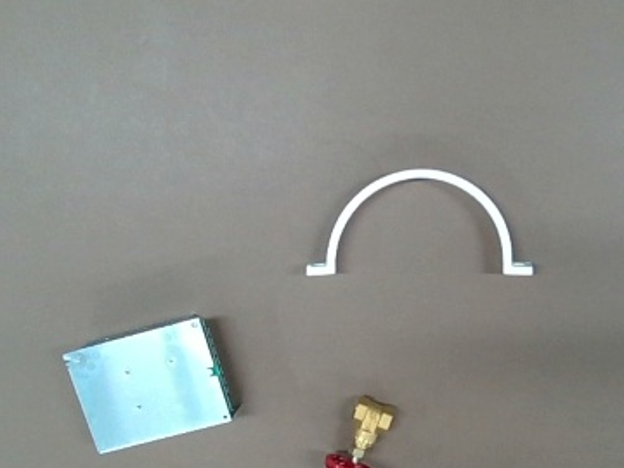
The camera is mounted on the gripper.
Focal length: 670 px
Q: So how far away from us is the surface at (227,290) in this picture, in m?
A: 0.628 meters
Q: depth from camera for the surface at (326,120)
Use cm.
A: 60.4 centimeters
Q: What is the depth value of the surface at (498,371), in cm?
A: 60.7 centimeters
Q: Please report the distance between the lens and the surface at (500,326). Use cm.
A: 60.3 centimeters
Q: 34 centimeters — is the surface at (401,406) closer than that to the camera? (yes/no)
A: no
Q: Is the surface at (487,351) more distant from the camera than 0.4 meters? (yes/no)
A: yes
